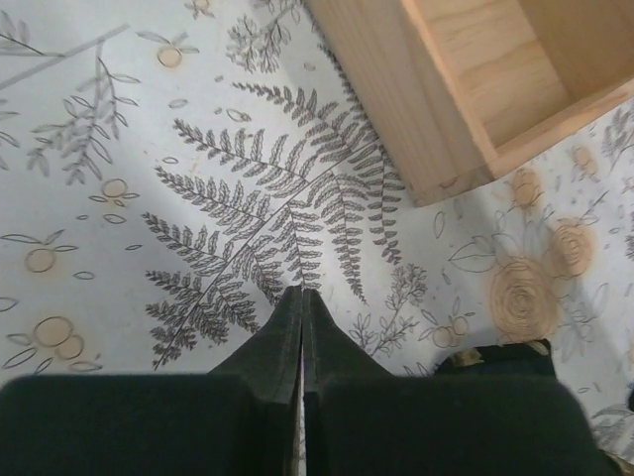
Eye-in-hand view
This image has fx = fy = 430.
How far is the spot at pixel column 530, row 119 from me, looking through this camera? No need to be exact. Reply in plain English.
It's 21 cm away.

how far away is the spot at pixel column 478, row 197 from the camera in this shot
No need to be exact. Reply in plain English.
Depth: 20 cm.

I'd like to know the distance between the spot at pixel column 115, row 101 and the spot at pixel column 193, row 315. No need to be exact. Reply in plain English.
Close to 8 cm.

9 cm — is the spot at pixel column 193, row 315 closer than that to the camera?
no

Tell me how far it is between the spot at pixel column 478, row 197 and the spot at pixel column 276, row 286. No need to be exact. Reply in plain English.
roughly 11 cm

